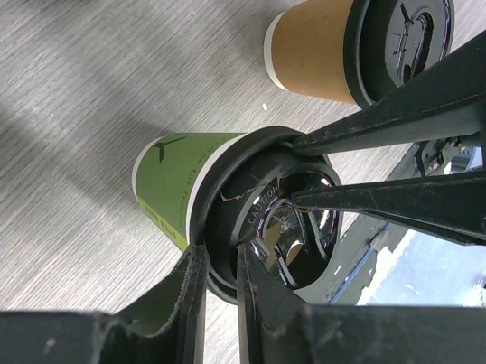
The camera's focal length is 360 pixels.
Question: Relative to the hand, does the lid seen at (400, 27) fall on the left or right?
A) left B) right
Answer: B

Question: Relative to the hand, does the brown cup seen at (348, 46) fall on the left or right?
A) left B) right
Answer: B

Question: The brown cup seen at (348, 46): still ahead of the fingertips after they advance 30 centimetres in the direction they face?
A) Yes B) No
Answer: B

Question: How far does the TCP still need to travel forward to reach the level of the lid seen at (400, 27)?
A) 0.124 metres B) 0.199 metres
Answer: A

